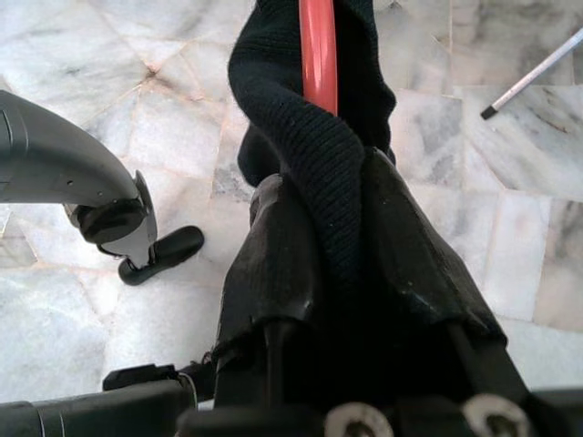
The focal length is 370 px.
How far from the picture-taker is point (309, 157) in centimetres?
6.4

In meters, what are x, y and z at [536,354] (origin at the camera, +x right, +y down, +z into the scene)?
(0.519, 0.294, 0.758)

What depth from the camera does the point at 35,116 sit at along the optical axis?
31.3 centimetres

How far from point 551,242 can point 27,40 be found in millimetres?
1449

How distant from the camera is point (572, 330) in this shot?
0.776 m

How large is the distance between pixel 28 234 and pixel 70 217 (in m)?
0.491

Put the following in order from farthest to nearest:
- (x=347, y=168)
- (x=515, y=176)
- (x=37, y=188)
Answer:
(x=515, y=176)
(x=37, y=188)
(x=347, y=168)

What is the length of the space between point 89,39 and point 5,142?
0.912m

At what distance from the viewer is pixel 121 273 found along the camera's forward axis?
29.40 inches

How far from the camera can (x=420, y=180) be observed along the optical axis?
2.913 feet

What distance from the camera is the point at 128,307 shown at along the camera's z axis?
76.2 cm

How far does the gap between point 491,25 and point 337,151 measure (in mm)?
1261

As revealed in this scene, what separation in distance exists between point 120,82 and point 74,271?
1.654 ft

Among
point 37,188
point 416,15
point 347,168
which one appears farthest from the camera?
point 416,15

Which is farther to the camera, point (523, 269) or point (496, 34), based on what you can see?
point (496, 34)

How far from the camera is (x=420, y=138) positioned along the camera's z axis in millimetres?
926

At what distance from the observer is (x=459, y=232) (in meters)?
0.847

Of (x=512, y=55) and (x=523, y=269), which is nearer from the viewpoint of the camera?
(x=523, y=269)

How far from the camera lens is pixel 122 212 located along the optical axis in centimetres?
44.1

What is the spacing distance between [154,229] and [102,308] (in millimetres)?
324

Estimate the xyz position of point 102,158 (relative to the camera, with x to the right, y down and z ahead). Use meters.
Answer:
(-0.202, -0.060, 0.393)

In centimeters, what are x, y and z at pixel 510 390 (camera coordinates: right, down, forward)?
(4.0, 3.2, 6.6)

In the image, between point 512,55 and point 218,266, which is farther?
point 512,55
